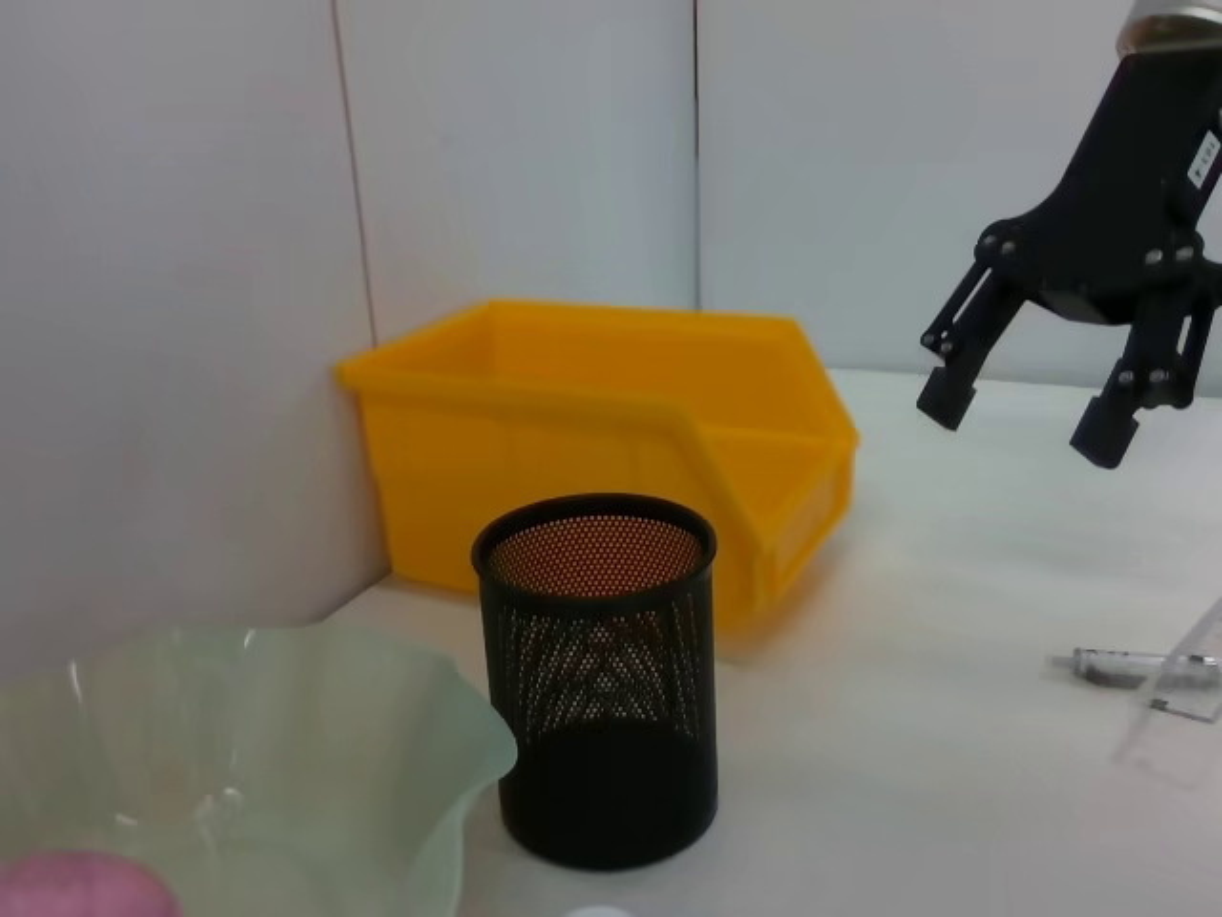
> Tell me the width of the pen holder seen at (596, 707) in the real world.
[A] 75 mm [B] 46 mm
[A]
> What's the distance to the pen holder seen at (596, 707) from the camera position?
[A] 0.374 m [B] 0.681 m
[A]
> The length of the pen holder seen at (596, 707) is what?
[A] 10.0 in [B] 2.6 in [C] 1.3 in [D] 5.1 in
[D]
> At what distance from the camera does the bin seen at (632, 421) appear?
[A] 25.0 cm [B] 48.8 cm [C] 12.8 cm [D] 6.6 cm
[B]
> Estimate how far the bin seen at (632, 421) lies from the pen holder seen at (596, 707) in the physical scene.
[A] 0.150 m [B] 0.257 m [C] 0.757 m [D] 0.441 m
[A]
